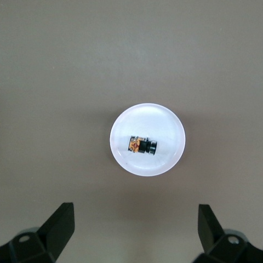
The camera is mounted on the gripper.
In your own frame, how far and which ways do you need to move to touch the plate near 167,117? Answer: right 5.1 centimetres; up 5.4 centimetres; forward 36.2 centimetres
